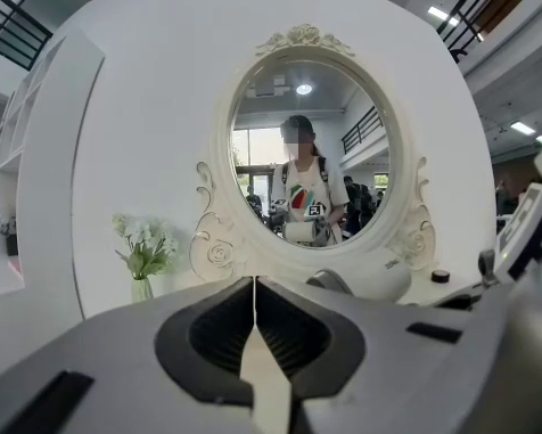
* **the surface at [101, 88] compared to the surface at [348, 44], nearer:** surface at [348, 44]
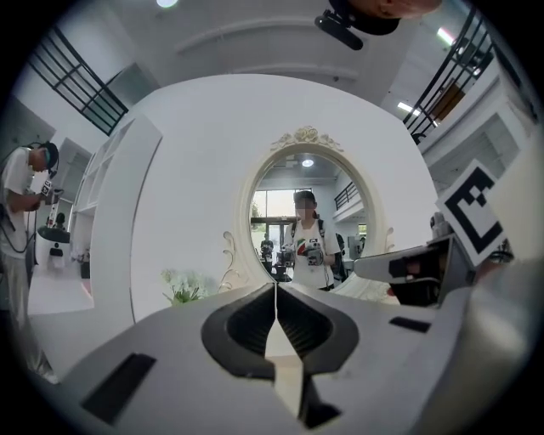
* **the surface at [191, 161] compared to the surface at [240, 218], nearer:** surface at [240, 218]
